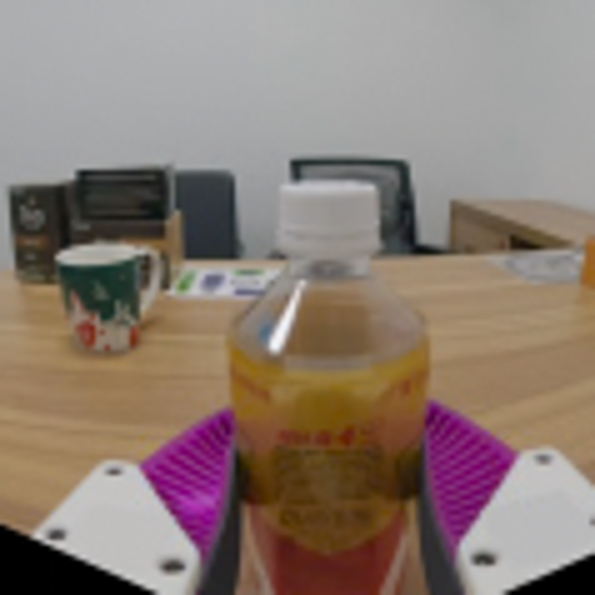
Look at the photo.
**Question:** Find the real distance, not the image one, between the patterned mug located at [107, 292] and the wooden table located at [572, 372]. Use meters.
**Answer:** 0.441 m or so.

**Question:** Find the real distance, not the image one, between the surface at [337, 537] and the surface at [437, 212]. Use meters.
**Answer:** 1.956 m or so.

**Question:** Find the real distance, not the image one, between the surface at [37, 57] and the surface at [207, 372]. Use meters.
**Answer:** 1.790 m or so.

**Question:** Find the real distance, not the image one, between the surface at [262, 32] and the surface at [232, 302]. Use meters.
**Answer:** 1.455 m or so.

